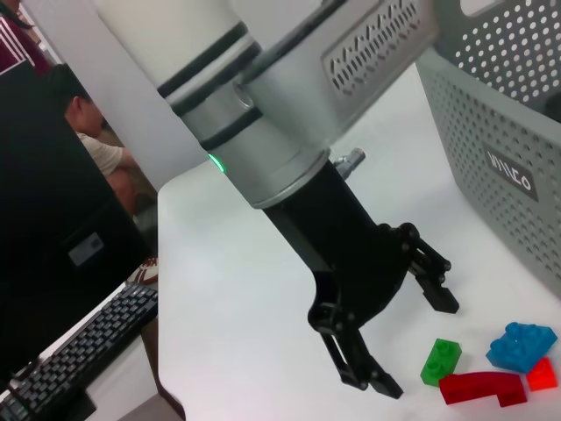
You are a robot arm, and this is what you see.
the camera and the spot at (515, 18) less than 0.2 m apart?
no
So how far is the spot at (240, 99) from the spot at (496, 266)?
0.251 m
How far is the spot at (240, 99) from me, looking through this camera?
0.246 m
